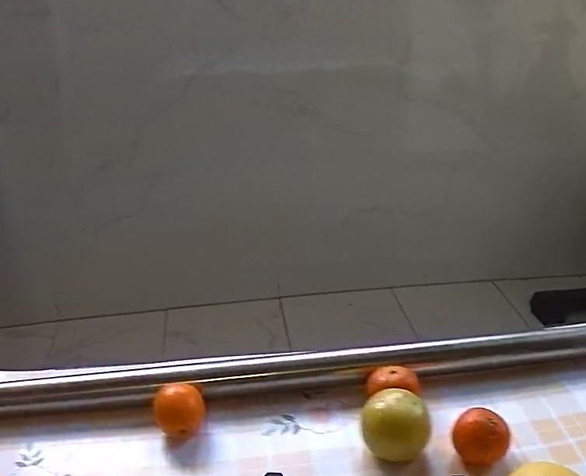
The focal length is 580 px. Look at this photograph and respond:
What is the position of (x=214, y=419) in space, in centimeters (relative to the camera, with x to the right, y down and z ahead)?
(-5.8, 12.8, 40.1)

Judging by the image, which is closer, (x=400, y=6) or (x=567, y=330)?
(x=567, y=330)

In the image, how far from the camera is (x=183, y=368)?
416 millimetres

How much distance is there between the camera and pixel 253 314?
1475mm

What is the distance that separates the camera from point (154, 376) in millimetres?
412

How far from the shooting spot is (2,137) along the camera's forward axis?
4.189 ft

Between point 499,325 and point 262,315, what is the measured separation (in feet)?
1.972

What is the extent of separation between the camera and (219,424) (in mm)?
396

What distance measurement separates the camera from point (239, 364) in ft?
1.378

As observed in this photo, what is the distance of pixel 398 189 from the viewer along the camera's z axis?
4.775ft

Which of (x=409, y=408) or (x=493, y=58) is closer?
(x=409, y=408)

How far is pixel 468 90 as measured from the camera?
4.477 ft

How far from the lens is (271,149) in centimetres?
137.9

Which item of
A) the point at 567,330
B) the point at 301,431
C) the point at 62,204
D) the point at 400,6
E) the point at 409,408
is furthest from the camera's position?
the point at 62,204

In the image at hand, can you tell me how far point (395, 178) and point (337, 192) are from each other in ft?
0.484

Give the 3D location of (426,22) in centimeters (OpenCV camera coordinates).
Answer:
(29.7, -51.8, 129.1)

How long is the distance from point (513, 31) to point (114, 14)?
93.0 centimetres

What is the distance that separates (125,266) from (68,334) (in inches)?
9.09

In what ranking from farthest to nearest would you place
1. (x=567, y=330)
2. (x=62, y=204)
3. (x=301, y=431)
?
1. (x=62, y=204)
2. (x=567, y=330)
3. (x=301, y=431)

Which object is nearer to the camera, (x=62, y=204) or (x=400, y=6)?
(x=400, y=6)

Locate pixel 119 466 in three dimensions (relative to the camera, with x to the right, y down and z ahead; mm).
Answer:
(-120, 147, 358)

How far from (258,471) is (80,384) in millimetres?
154

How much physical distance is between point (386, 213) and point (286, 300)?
1.130ft
